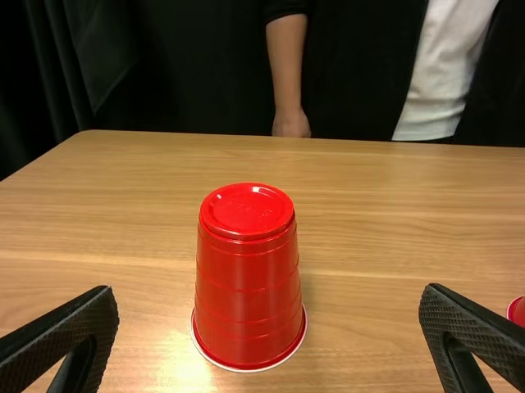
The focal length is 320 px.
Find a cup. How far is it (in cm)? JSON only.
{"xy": [248, 317], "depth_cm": 20.5}
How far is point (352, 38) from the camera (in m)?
0.58
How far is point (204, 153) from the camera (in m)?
0.55
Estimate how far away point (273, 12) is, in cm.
57.3
